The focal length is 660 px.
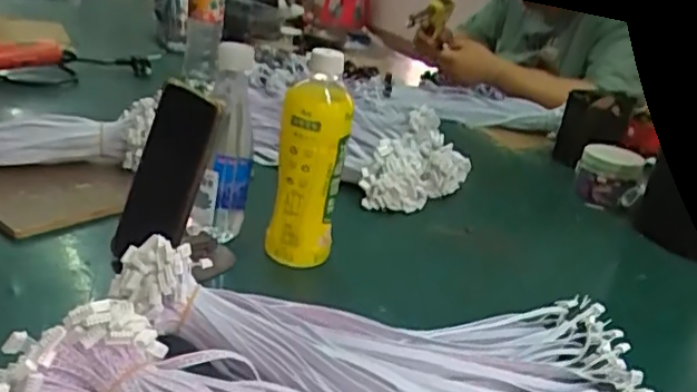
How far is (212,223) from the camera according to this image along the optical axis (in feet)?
2.177

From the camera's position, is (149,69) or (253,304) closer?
(253,304)

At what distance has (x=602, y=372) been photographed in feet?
1.655

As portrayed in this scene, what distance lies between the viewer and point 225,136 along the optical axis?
612 millimetres

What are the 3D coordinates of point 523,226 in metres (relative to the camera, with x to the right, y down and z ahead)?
(0.214, 0.037, 0.802)

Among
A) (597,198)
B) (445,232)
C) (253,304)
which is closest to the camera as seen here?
(253,304)

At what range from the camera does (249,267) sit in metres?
0.638

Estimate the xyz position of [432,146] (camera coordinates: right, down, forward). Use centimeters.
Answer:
(10.5, -6.2, 82.2)

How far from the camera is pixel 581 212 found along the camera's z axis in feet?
2.846

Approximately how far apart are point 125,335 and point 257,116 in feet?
1.964

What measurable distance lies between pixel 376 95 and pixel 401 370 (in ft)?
2.361

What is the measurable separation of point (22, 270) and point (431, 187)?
0.474 m

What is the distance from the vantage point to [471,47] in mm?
1178

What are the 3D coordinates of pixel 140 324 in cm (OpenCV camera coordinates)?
(-13.1, 8.1, 41.2)

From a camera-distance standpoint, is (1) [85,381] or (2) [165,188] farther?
(2) [165,188]

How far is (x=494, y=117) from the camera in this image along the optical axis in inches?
44.12

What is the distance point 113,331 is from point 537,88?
1.096 m

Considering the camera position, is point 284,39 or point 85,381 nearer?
point 85,381

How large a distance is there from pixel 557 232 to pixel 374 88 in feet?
1.536

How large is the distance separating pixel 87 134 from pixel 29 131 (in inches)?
2.43

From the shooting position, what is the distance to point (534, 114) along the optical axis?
1.098m

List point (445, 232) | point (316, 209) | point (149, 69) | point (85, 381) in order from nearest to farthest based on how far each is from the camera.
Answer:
point (85, 381), point (316, 209), point (445, 232), point (149, 69)

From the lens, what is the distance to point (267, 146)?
0.938 m
